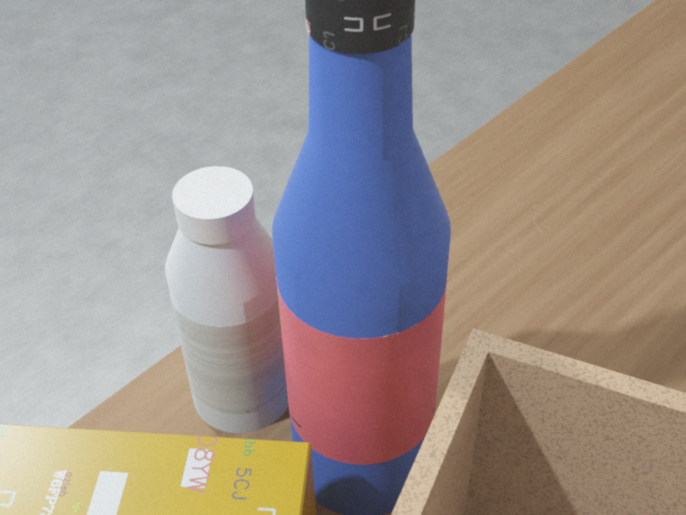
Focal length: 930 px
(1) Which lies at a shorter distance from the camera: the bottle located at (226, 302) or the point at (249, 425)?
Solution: The bottle located at (226, 302).
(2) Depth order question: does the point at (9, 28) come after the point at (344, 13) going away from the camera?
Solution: Yes.
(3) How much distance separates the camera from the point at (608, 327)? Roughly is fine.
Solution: 458 millimetres.
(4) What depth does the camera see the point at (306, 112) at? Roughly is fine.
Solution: 1791 millimetres.
